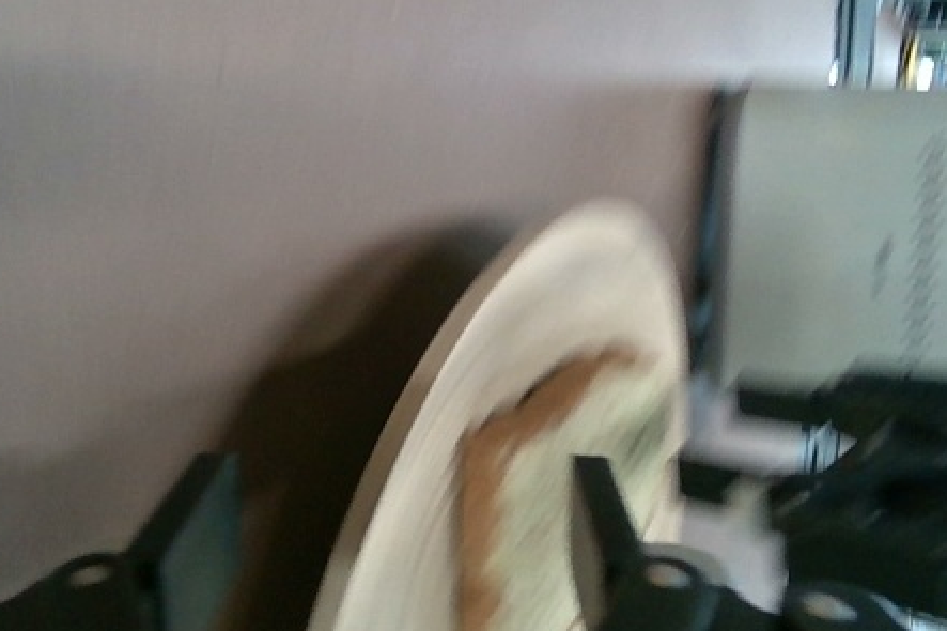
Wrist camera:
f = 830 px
Tell me the sideways distance I'd have to cover to line up with the bread at (606, 403). Answer in mm. Use signs: + is right. +69
remaining end effector advance to the bread at (606, 403) (mm)? 153
